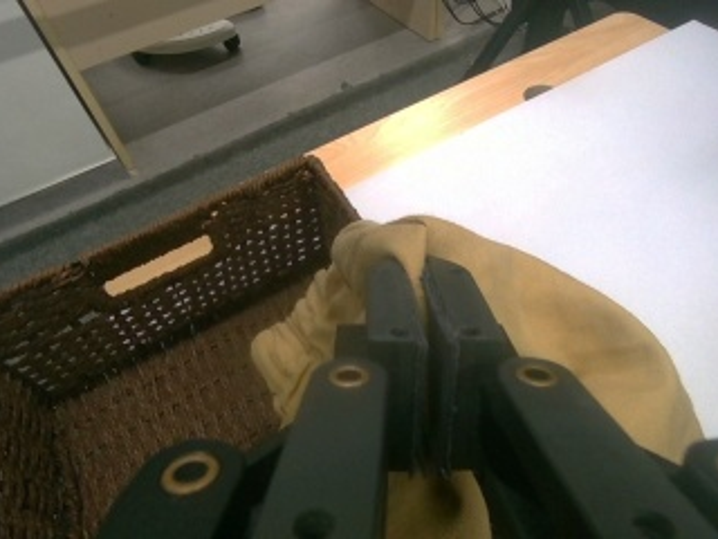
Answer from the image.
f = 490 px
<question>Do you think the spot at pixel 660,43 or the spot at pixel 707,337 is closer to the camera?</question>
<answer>spot at pixel 707,337</answer>
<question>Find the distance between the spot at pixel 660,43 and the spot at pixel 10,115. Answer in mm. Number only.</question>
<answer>1375</answer>
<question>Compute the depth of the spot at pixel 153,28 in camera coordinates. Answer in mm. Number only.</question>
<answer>1277</answer>
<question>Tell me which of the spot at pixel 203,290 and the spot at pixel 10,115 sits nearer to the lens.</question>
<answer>spot at pixel 203,290</answer>
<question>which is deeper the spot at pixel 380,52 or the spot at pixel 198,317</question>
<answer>spot at pixel 380,52</answer>
